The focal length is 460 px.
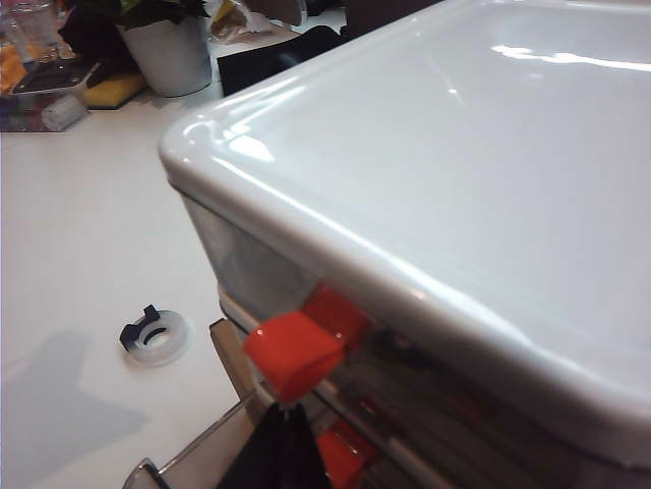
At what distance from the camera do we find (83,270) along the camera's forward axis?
0.498 m

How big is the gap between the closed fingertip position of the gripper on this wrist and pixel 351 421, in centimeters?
3.6

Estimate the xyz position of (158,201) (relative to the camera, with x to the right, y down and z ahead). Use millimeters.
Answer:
(-220, -53, 590)

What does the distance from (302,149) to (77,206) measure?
0.584m

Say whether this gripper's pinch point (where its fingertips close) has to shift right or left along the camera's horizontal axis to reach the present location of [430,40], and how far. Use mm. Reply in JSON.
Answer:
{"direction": "right", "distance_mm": 45}

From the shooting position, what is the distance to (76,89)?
879 mm

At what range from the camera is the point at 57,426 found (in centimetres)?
35.2

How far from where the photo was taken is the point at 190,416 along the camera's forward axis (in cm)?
34.3

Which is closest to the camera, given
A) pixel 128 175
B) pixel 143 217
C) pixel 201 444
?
pixel 201 444

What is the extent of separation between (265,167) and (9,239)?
23.22 inches

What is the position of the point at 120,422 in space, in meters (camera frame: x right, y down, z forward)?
(-0.157, 0.134, 0.347)

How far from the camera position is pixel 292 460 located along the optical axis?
0.268 ft

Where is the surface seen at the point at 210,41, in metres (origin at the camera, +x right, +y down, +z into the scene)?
(-0.292, -0.486, 1.121)

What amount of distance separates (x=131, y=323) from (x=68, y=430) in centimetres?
10.4

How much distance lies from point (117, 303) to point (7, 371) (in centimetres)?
10.3

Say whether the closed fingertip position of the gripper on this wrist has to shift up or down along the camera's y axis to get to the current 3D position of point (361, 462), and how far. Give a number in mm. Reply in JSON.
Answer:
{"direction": "down", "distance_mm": 24}

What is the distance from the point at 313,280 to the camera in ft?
0.343

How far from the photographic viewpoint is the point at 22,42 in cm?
104.7

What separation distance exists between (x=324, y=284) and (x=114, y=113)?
88.9 centimetres

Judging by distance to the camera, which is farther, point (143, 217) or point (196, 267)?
point (143, 217)

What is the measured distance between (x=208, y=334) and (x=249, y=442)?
33.3 centimetres

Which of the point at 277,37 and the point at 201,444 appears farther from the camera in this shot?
the point at 277,37

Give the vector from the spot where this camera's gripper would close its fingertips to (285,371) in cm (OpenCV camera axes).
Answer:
(-0.1, -1.0, 0.1)

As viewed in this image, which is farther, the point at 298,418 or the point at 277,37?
the point at 277,37

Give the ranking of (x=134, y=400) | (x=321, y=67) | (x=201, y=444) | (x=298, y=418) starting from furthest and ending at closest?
1. (x=134, y=400)
2. (x=201, y=444)
3. (x=321, y=67)
4. (x=298, y=418)

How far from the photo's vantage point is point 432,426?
105 mm

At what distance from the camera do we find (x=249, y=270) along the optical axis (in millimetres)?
130
